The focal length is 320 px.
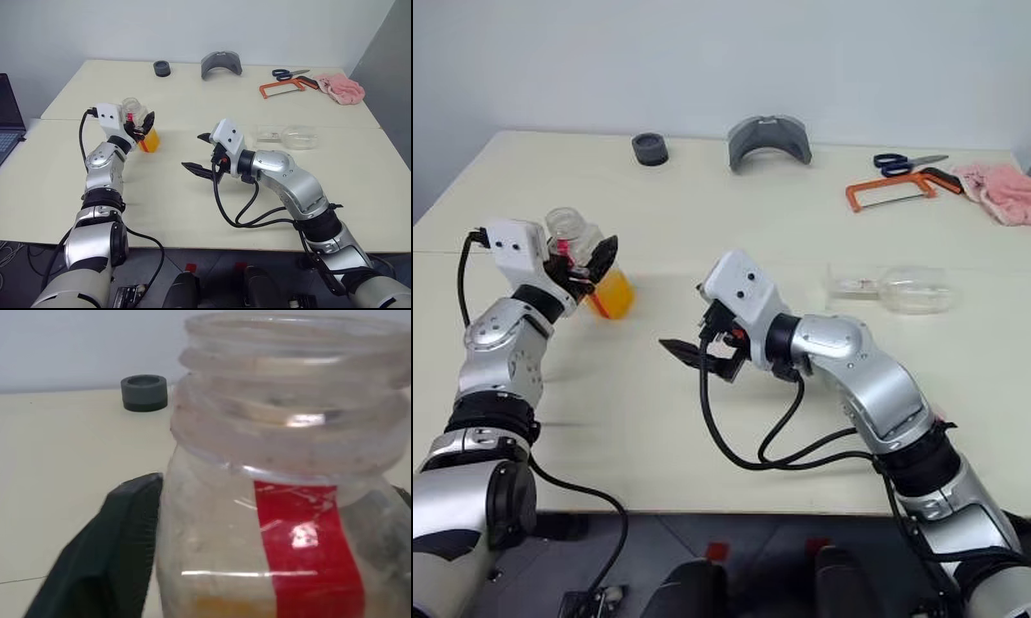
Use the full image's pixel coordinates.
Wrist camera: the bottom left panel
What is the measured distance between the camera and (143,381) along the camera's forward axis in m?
0.456

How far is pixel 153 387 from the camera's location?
42.5 cm

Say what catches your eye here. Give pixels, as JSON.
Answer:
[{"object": "bottle", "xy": [287, 503]}]

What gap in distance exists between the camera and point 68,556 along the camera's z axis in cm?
6.5

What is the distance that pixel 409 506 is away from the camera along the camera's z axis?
75mm

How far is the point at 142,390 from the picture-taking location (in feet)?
1.407
